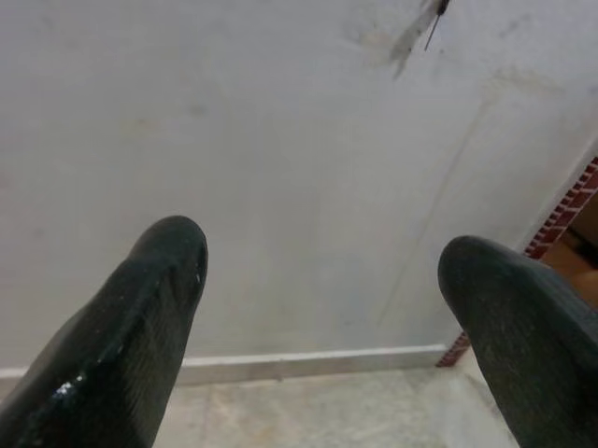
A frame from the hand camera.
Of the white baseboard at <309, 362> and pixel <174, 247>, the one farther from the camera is the white baseboard at <309, 362>.
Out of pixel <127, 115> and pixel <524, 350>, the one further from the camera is pixel <127, 115>.
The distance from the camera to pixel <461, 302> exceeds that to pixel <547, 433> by 28 millimeters.
